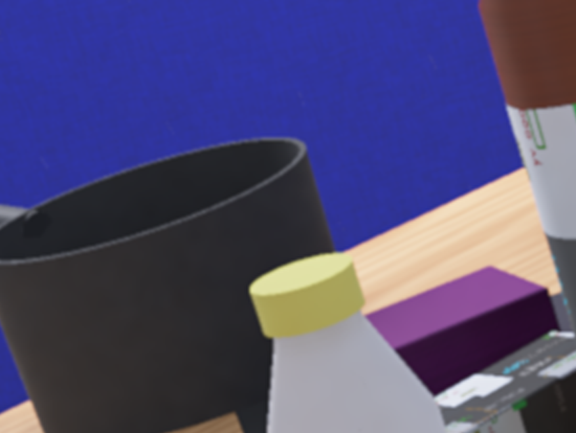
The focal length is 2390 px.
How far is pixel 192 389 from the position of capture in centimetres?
112.0

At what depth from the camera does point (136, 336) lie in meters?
1.114

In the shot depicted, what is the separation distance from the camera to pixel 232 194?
1.257m

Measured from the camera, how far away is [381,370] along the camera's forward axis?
669 mm

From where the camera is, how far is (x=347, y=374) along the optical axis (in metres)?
0.664

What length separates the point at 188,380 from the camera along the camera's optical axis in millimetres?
1119

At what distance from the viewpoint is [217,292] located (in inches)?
43.84

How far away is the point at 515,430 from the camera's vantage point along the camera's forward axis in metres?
0.895

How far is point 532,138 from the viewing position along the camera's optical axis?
0.840m

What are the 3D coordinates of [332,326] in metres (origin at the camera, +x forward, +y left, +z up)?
(0.666, -0.012, -0.031)
